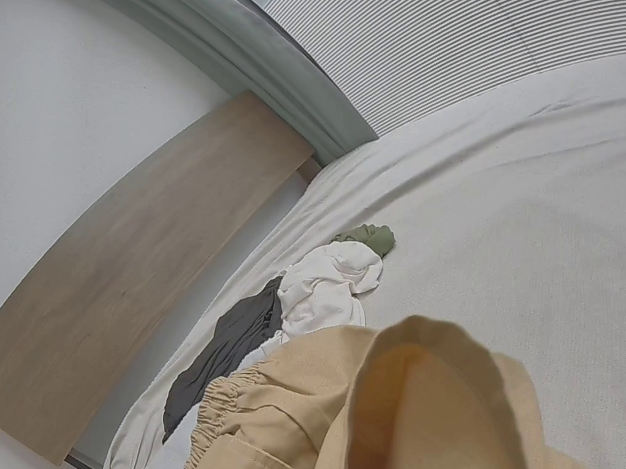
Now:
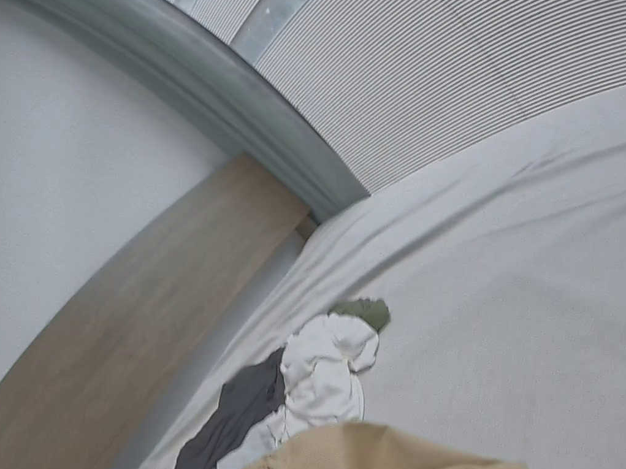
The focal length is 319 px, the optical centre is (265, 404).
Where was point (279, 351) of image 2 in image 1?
[278, 279]
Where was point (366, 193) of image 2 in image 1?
[374, 136]
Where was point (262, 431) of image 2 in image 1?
[256, 354]
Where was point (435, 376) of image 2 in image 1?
[441, 295]
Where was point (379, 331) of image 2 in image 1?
[383, 256]
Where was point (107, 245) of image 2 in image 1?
[101, 181]
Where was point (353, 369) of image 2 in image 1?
[355, 292]
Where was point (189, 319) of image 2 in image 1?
[185, 257]
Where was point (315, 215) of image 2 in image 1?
[320, 157]
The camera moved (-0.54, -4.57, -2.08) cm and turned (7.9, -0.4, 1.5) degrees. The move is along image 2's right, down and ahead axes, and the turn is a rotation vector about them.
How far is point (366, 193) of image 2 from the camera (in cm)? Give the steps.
In image 1: (374, 136)
Lens distortion: too large to triangulate
Depth by eye ≈ 108.2 cm
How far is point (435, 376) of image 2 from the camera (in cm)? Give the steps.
In image 1: (441, 295)
Lens distortion: too large to triangulate
Depth by eye ≈ 32.8 cm
